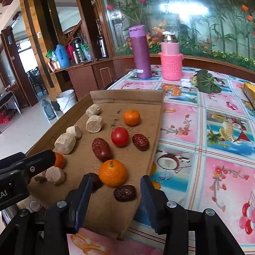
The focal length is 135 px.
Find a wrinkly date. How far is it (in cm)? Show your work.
Location: (124, 193)
Edge pixels: (113, 194), (136, 192)
Size in pixels = √((136 − 113)² + (194 − 192)²) = 23 px
Actual size ≈ 2.7 cm
Distance from the camera = focal length × actual size ÷ size in pixels = 135 × 2.7 ÷ 23 = 15.8 cm
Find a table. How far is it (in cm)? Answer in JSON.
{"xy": [227, 128], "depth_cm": 20.6}
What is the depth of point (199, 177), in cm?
15.6
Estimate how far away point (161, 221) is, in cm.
6.2
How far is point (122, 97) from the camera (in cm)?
33.3
